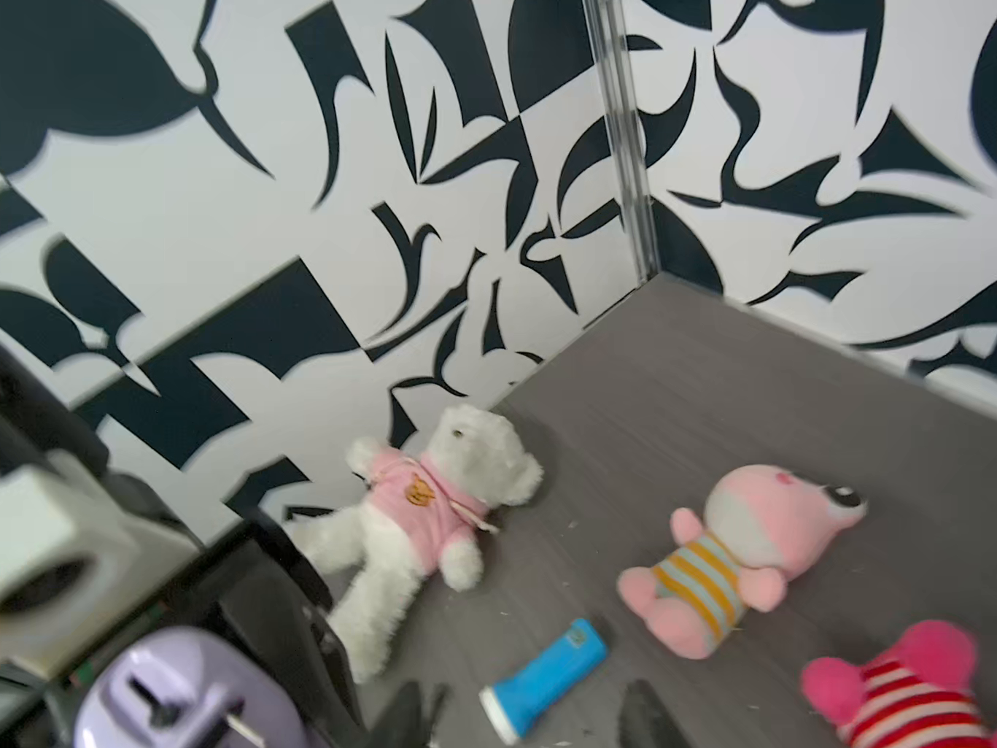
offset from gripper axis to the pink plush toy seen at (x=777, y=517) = right: 19 cm and down: 15 cm
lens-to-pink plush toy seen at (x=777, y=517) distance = 39 cm
